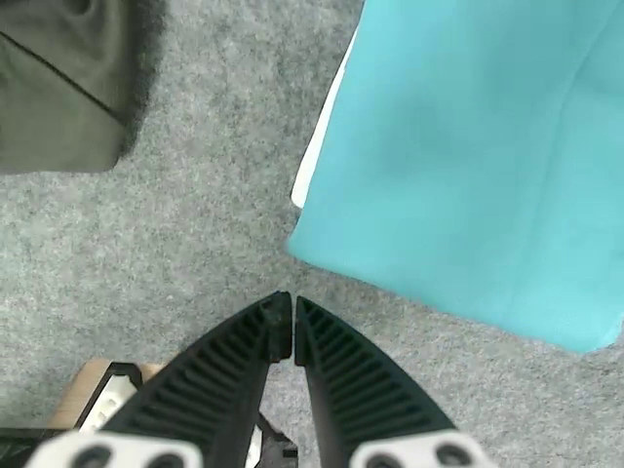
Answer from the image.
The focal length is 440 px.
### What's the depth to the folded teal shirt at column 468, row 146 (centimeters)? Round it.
~18 centimeters

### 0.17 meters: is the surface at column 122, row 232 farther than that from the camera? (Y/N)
Y

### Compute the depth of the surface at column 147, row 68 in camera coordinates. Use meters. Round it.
~0.20 meters

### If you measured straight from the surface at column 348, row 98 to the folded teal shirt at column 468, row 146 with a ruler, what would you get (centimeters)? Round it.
~5 centimeters

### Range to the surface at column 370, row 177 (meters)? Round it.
~0.18 meters

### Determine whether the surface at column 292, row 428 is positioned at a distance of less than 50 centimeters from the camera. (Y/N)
Y

